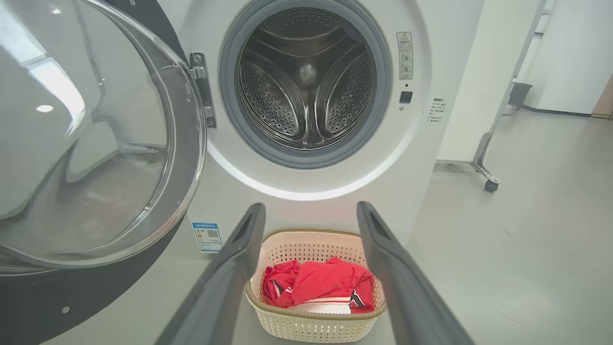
- Any idea how far the point at (157, 207) is from the point at (161, 27)? In inches, please. Just the number.
= 10.5
- Any idea how far the point at (338, 70) is from the point at (403, 211)? In inches, please. Just the number.
= 18.7
- Any idea how far the point at (380, 191) is from the point at (492, 55)? In inches, please. Just the number.
= 35.8
- Compared with the point at (492, 55), is the point at (403, 211) closer to the camera?
= Yes.
- Depth estimate for the point at (161, 27), please. In inches, please. Just the number.
= 13.2
- From the camera's point of view, how much farther is the point at (338, 70) than the point at (380, 191)? In inches, please. Just the number.
= 6.2
